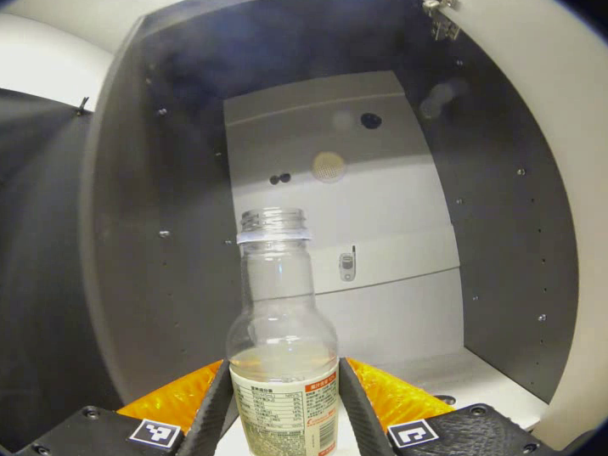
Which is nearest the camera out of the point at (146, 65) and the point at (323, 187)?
the point at (146, 65)
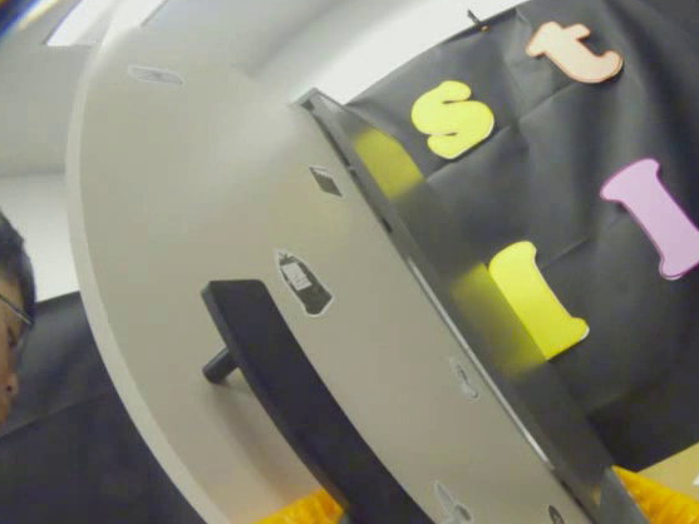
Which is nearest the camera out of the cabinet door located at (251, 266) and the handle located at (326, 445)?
the handle
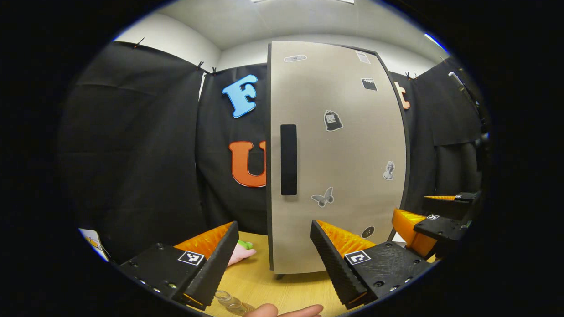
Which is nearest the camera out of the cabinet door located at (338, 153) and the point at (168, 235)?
the cabinet door located at (338, 153)
